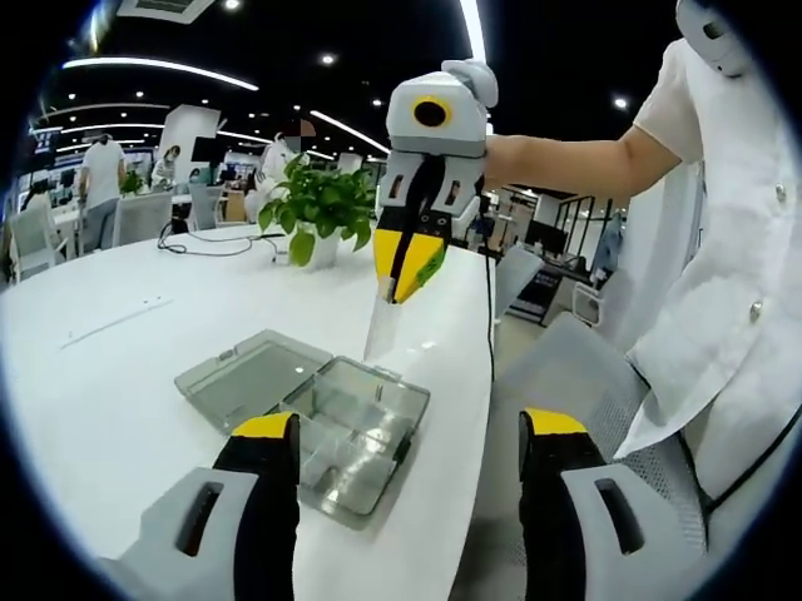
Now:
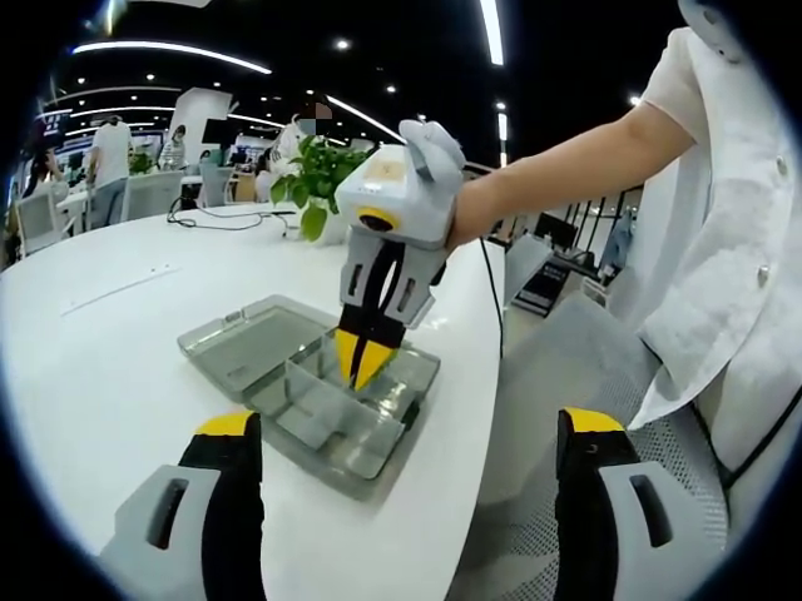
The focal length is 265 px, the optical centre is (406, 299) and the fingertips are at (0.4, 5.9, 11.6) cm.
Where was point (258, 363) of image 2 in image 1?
[254, 404]
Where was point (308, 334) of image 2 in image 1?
[301, 372]
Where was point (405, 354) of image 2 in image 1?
[395, 388]
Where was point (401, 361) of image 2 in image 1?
[392, 394]
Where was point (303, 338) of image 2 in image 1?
[296, 376]
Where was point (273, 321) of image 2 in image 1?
[266, 357]
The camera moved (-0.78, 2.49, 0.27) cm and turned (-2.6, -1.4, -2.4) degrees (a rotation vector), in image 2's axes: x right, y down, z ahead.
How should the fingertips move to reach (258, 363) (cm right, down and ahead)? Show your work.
In image 1: (254, 404)
Lens distortion: too large to triangulate
Estimated depth ≈ 21.6 cm
Right of the camera ≈ -14.0 cm
Down from the camera ≈ 6.1 cm
From the fingertips = (right, down, depth) - fingertips = (-14.0, 6.1, 21.6) - (0.4, 5.9, 11.6) = (-14.4, 0.2, 10.0) cm
Is that point where the fingertips would close? no
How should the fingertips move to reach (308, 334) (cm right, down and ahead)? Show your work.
In image 1: (301, 372)
Lens distortion: too large to triangulate
Estimated depth ≈ 28.4 cm
Right of the camera ≈ -11.1 cm
Down from the camera ≈ 4.1 cm
From the fingertips = (right, down, depth) - fingertips = (-11.1, 4.1, 28.4) - (0.4, 5.9, 11.6) = (-11.5, -1.8, 16.8) cm
Is that point where the fingertips would close? no
